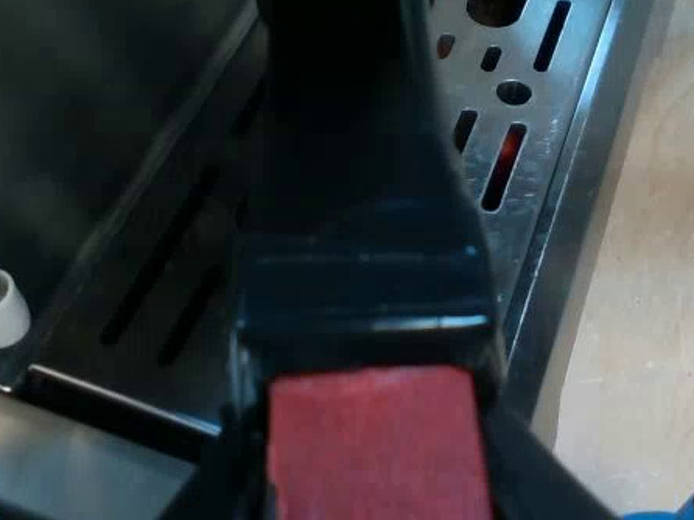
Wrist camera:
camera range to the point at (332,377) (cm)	8.5
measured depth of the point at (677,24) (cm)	40.7
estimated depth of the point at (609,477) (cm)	28.4
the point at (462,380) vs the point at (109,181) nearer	point at (462,380)
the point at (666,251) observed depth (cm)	33.4
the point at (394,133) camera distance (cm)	10.3
